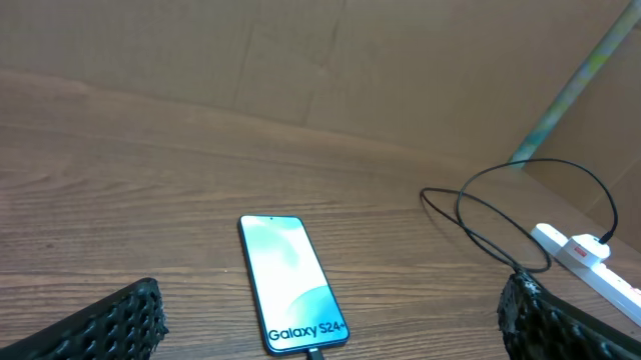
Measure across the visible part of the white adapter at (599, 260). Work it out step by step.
True size ≈ 6.5 cm
Endpoints: (584, 280), (609, 248)
Size in the image = √((609 − 584)² + (280 − 248)²) = 41 px
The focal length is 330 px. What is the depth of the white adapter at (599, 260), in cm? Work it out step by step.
Depth = focal length × true size ÷ size in the image = 330 × 6.5 ÷ 41 = 52.3 cm
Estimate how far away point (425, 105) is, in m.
0.744
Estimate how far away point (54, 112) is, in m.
0.412
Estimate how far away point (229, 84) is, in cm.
57.7
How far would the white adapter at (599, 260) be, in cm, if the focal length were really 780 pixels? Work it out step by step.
Depth = focal length × true size ÷ size in the image = 780 × 6.5 ÷ 41 = 123.7 cm
